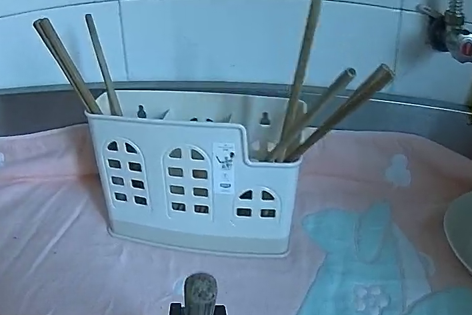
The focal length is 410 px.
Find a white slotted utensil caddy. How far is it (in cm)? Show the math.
Position in the image: (187, 177)
Endpoints: (98, 167), (297, 176)
Size in pixels = sqrt((297 - 98)**2 + (176 - 167)**2) = 199 px
True size ~ 18.7 cm
Distance = focal length * true size / size in pixels = 410 * 18.7 / 199 = 38.5 cm
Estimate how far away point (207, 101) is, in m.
0.38
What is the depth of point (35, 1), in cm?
44.9
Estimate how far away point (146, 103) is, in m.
0.40
